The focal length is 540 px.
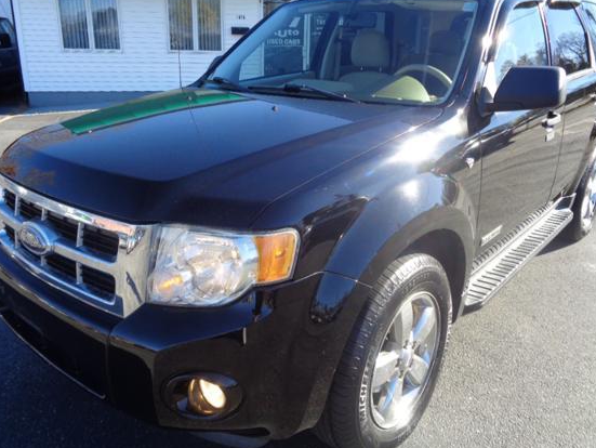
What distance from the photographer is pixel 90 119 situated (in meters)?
2.59

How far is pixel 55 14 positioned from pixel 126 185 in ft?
42.8

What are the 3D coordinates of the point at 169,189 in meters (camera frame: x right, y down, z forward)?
(-0.42, -0.11, 1.74)

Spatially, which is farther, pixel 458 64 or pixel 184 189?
pixel 458 64

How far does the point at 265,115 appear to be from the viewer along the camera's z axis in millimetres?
2427

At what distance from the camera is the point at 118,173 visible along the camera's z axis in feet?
6.10

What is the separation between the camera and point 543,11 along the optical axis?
3.32 meters

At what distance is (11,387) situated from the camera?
2.65 metres

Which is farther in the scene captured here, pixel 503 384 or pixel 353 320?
pixel 503 384

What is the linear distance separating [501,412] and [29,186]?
230cm

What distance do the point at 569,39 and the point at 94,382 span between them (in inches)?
146

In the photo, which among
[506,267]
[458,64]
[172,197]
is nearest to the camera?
[172,197]

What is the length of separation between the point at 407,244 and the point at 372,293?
0.83 ft

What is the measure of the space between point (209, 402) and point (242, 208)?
64 cm

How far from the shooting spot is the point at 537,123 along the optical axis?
3113 mm

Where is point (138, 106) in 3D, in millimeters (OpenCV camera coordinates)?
(-824, -608, 2774)

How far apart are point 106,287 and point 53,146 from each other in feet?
2.43

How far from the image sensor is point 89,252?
183 cm

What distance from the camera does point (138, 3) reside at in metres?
13.1

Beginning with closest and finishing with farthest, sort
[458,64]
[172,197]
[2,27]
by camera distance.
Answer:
1. [172,197]
2. [458,64]
3. [2,27]

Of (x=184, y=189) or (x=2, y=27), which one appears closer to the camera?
(x=184, y=189)

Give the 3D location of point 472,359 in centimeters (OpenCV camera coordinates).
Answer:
(96, 75, 301)

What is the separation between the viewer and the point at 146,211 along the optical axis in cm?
171
